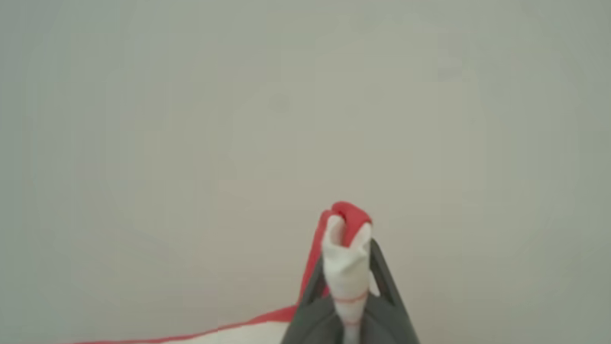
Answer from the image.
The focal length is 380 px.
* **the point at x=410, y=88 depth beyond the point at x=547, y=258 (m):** 0.056
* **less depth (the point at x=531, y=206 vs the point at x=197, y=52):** point at x=531, y=206
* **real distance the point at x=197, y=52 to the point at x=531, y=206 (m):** 0.303
